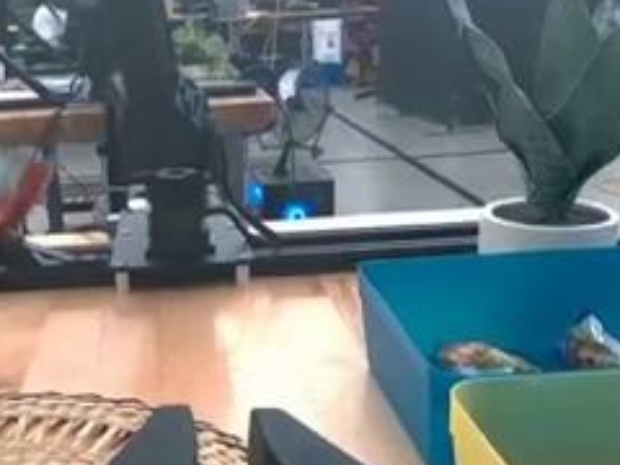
Give me the difference in range between the point at <215, 200> and the point at <368, 347>, the first being farther. Reply in plain English.
Around 0.179 metres deeper.
quick check: the point at <419, 96> or the point at <259, 316> closer to cam? Reply in plain English.
The point at <259, 316>, it seems.
What is the distance between the point at <419, 96> and the point at <275, 370>, measured point to point? Reply in plain English.
Around 4.765 metres, point to point.
When you look at this picture and think about how far things are from the camera, which would you say is nearer, the point at <275, 370> or the point at <42, 463>? Reply in plain English.
Pretty sure it's the point at <42, 463>.
Find the distance between the point at <189, 220> and the camera. Reply in plain English.
Roughly 0.744 metres.
Judging from the image, how far is the point at <215, 200> from the point at <368, 347>? Reply in plain English.
About 0.243 metres.
Between the point at <259, 316> and the point at <42, 463>, how far is it? Reply in plain English.
approx 0.269 metres
